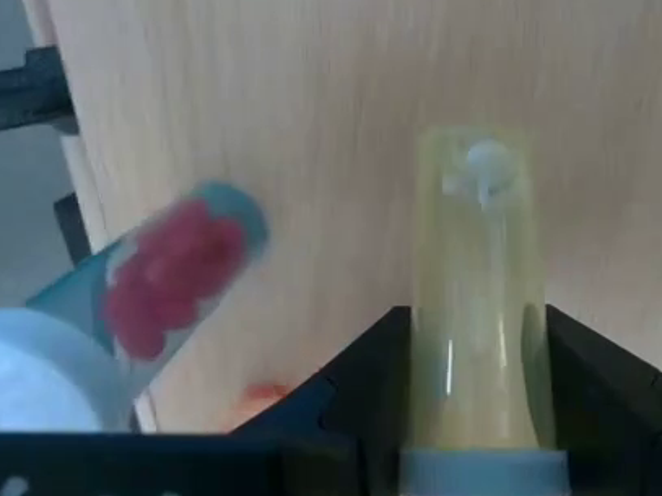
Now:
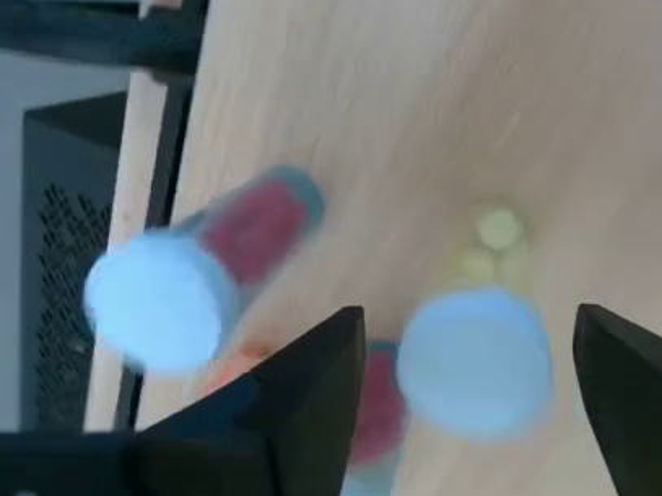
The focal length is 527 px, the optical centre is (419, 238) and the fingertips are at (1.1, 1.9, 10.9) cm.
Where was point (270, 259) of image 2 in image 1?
[202, 294]
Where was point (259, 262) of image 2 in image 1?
[186, 302]
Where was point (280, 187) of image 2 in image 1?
[199, 208]
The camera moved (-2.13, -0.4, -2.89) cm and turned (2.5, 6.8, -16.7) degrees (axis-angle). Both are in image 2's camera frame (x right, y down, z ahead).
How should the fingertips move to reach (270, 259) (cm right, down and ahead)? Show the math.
In image 1: (202, 294)
Lens distortion: small
Corrected for the turn = (202, 294) rotated by (-2.5, -6.8, 16.7) degrees = (114, 243)
Shift in x = 114 - 270 = -156 px
Pixels from centre = 114 - 419 = -305 px
Depth = (focal length * move right - pixels from centre * move ahead) / shift = (527 * (-2.13) - (-305) * (-2.89)) / (-156) = (-1122.51 - 881.45) / (-156) = -2003.96 / (-156) = 12.8 cm
Right of the camera = (x - centre x) * depth / focal length = (270 - 419) * 12.8 / 527 = -3.6 cm
Down from the camera = (y - centre y) * depth / focal length = (259 - 238) * 12.8 / 527 = 0.5 cm
Offset = (right, down, depth) - fingertips = (-3.6, 0.5, 12.8) - (1.1, 1.9, 10.9) = (-4.7, -1.4, 1.9) cm
Between the fingers? no
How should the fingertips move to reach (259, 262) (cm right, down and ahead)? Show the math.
In image 1: (186, 302)
Lens distortion: small
Corrected for the turn = (186, 302) rotated by (-2.5, -6.8, 16.7) degrees = (94, 246)
Shift in x = 94 - 259 = -165 px
Pixels from centre = 94 - 419 = -325 px
Depth = (focal length * move right - pixels from centre * move ahead) / shift = (527 * (-2.13) - (-325) * (-2.89)) / (-165) = (-1122.51 - 939.25) / (-165) = -2061.76 / (-165) = 12.5 cm
Right of the camera = (x - centre x) * depth / focal length = (259 - 419) * 12.5 / 527 = -3.8 cm
Down from the camera = (y - centre y) * depth / focal length = (262 - 238) * 12.5 / 527 = 0.6 cm
Offset = (right, down, depth) - fingertips = (-3.8, 0.6, 12.5) - (1.1, 1.9, 10.9) = (-4.9, -1.3, 1.6) cm
Between the fingers? no
